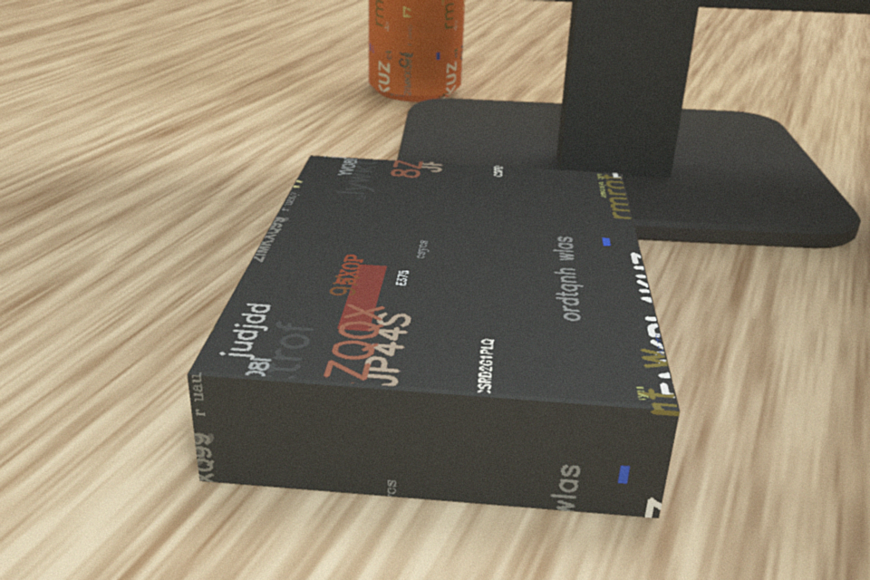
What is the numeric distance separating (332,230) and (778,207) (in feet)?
0.731

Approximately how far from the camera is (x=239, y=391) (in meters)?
0.252

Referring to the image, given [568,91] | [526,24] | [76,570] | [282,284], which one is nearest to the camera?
[76,570]

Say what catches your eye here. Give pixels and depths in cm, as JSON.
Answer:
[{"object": "box", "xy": [443, 343], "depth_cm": 26.7}]

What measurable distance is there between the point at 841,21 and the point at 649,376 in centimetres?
69.7

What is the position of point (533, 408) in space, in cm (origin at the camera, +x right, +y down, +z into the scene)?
(2.6, 3.1, 24.7)

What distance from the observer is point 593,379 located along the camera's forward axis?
0.832 ft

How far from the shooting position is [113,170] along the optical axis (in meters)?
0.472

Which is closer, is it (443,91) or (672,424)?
(672,424)

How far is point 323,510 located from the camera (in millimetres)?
261

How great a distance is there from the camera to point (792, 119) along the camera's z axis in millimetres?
580

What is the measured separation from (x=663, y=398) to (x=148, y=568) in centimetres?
14.2

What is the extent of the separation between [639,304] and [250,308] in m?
0.120

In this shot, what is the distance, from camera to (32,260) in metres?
0.385

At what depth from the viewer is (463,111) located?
541 mm

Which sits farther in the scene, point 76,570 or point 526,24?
point 526,24

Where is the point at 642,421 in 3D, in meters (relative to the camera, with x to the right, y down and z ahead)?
(0.055, 0.035, 0.246)

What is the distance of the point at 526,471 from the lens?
0.257m
